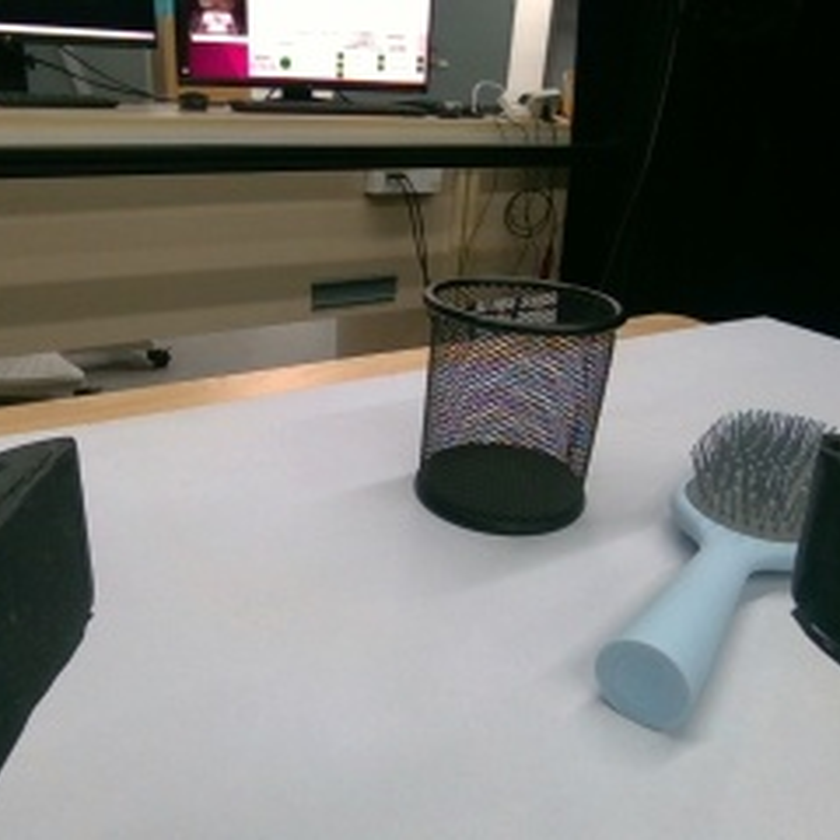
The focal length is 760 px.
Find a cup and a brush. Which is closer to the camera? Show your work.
Cup: at (516, 404), depth ≈ 32.2 cm
Brush: at (715, 561), depth ≈ 28.6 cm
Compare the depths: 28.6 < 32.2
Closer to the camera: brush
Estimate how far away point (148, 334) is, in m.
1.50
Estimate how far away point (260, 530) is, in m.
0.34
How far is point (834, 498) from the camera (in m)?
0.08
